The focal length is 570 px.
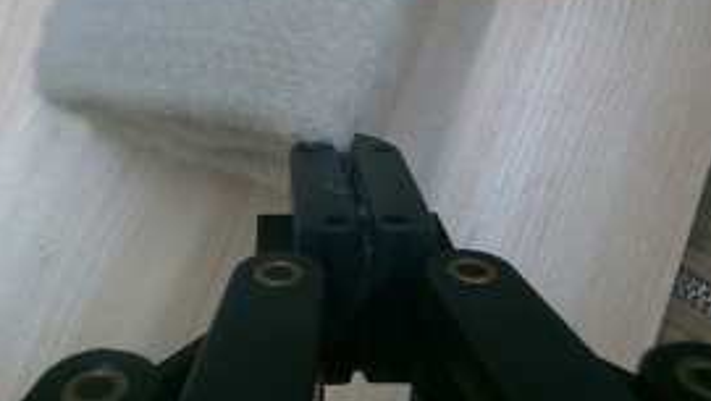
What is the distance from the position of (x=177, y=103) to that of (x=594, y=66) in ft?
0.359

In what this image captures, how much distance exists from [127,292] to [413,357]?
3.35 inches

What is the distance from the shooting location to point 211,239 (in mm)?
143

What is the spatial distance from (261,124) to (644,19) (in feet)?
0.377

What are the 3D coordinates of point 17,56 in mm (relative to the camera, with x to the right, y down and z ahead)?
(-90, -38, 142)

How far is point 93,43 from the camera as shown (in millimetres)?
126

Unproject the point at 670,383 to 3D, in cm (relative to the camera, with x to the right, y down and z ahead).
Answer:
(3.1, 1.8, 6.0)

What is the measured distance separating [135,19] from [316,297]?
0.087m

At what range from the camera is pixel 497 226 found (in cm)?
15.1

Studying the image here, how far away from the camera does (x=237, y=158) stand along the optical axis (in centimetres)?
13.5

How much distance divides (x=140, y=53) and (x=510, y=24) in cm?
9.6

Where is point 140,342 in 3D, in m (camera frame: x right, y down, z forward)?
(-0.054, 0.035, 0.138)

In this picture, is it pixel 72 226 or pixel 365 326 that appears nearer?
pixel 365 326

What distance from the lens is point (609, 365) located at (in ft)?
0.213

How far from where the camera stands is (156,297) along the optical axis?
0.140m

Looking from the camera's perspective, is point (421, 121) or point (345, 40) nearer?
point (345, 40)

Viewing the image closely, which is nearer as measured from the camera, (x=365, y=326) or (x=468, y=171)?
(x=365, y=326)

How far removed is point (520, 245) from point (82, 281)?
11.2cm

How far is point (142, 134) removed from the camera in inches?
5.61

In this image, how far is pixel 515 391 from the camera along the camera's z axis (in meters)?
0.057

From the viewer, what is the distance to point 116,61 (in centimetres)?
12.5
